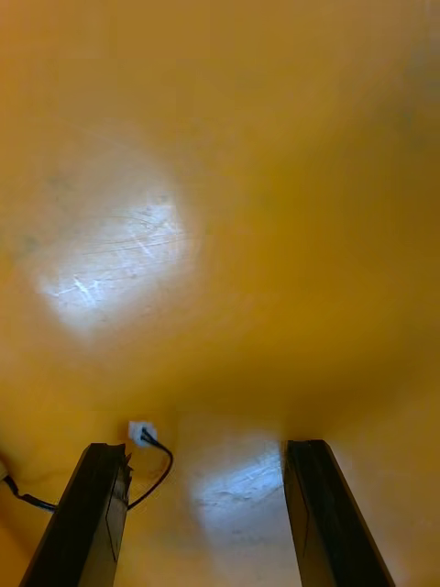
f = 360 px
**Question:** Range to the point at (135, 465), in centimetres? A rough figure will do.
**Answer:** The camera is separated from the point at (135, 465) by 11 centimetres.

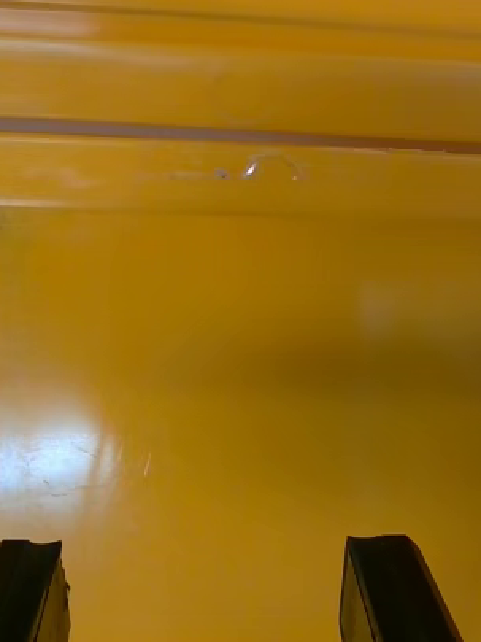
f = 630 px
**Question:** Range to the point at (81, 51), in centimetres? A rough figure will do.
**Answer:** The camera is separated from the point at (81, 51) by 11 centimetres.

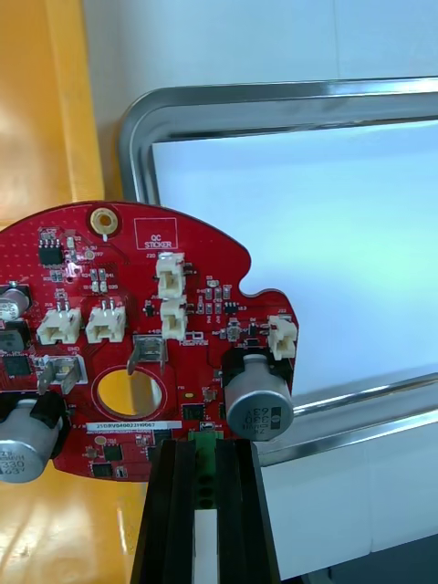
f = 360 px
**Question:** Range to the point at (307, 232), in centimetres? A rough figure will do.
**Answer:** The camera is separated from the point at (307, 232) by 27 centimetres.

